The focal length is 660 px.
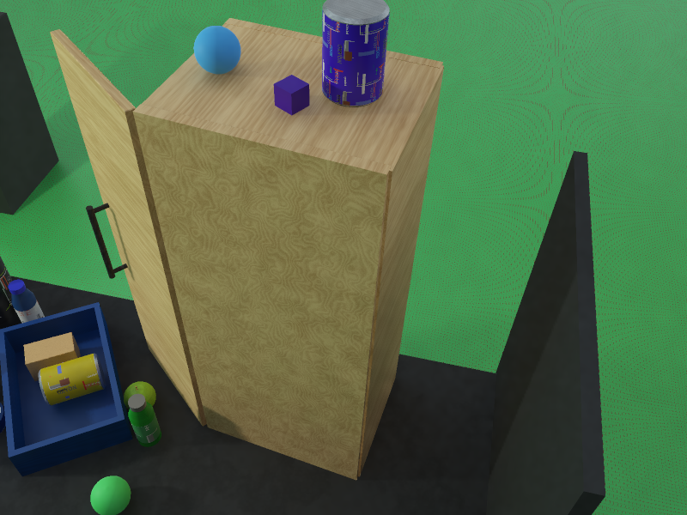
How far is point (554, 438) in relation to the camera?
2.539 ft

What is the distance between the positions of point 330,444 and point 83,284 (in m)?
1.696

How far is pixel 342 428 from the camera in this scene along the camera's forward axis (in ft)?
3.626

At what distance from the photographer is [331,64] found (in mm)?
747

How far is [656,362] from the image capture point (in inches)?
92.82

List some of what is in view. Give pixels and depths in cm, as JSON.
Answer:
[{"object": "ball", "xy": [110, 495], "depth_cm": 112.3}, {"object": "block", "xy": [291, 94], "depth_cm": 74.5}, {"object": "can", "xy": [71, 379], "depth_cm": 127.1}]

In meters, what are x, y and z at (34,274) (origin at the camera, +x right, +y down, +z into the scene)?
(-1.198, 0.065, 2.557)

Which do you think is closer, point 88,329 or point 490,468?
point 490,468

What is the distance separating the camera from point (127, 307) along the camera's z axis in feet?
4.872

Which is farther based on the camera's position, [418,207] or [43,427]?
[43,427]

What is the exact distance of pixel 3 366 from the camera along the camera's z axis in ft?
4.203

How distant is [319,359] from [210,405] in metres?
0.336

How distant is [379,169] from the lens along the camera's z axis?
701 millimetres

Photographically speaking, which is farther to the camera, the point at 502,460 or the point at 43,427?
the point at 43,427

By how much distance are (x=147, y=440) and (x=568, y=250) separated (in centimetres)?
83.6

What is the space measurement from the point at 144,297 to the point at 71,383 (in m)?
0.258

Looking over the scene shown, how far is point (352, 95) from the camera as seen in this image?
76.4 cm

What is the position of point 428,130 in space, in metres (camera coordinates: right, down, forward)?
(0.112, -0.167, 0.871)
